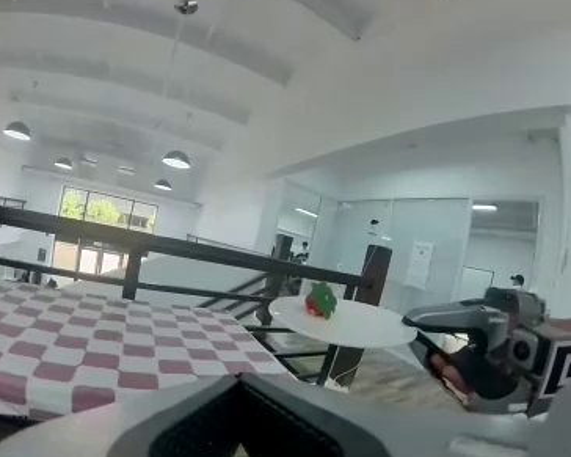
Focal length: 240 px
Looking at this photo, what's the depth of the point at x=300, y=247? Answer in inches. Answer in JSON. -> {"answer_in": 201.2}
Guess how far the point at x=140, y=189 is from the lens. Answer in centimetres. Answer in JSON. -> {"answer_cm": 607.3}
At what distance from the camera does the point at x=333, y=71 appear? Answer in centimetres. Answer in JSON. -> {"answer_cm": 291.1}
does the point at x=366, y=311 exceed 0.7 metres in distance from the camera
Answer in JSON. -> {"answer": false}
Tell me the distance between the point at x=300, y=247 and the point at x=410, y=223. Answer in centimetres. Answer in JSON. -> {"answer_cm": 217.4}
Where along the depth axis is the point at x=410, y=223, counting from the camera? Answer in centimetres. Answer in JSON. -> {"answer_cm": 395.8}
